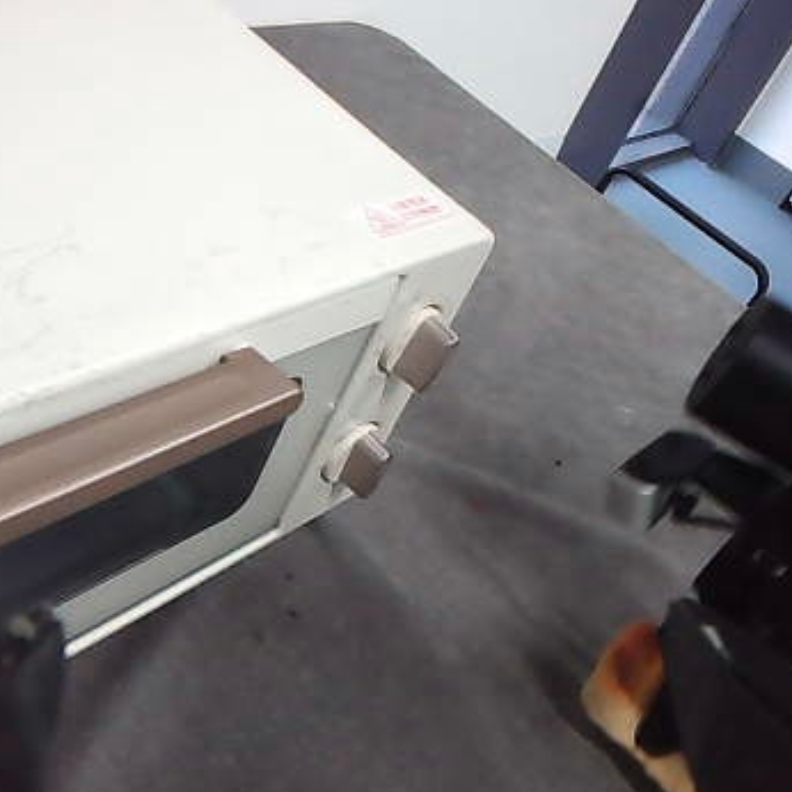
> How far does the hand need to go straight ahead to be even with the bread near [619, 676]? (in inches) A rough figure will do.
13 inches.
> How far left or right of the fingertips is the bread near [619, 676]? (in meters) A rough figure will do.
Right by 0.12 meters.
